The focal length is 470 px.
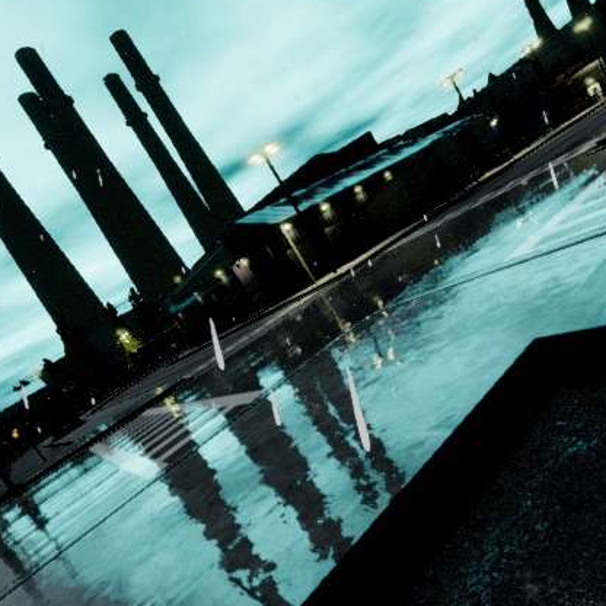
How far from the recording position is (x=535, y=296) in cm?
474

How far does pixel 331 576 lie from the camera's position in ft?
8.26

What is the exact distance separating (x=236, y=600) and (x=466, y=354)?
9.33 ft

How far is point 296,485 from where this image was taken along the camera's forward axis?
3845 mm

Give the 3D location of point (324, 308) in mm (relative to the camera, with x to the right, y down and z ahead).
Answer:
(915, 264, 18757)

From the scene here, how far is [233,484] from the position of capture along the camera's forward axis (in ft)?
15.7

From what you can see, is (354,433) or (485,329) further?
(485,329)

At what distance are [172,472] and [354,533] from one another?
469 centimetres

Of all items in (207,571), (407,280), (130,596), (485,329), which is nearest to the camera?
(207,571)

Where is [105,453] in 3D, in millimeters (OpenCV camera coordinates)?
(-6344, 4954, 15466)

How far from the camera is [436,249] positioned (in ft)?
50.9

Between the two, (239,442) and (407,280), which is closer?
(239,442)

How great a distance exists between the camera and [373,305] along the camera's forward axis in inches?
481

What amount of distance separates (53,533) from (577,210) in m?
11.7

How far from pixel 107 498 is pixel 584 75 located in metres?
79.1

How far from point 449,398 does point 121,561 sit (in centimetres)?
357

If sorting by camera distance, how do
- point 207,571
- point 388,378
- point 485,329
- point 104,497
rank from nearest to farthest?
point 207,571
point 485,329
point 388,378
point 104,497

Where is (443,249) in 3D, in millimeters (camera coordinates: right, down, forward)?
(4469, -1634, 14476)

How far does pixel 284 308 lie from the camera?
34696 mm

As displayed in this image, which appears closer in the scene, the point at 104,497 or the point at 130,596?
the point at 130,596

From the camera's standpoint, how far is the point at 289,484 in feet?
13.0

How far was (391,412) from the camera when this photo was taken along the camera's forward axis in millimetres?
4105

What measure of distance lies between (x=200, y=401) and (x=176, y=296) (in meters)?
49.8
